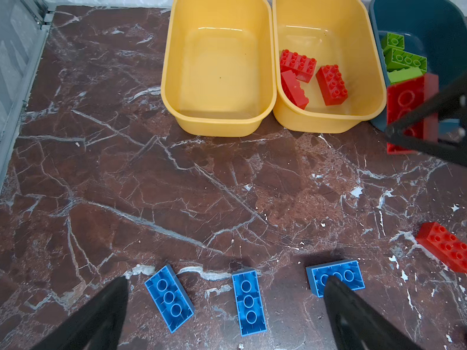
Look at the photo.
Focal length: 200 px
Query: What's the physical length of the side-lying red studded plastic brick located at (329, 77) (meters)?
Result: 0.068 m.
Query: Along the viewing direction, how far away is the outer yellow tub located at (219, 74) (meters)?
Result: 0.362 m.
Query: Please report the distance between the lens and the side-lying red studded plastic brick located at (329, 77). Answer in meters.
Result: 0.343 m.
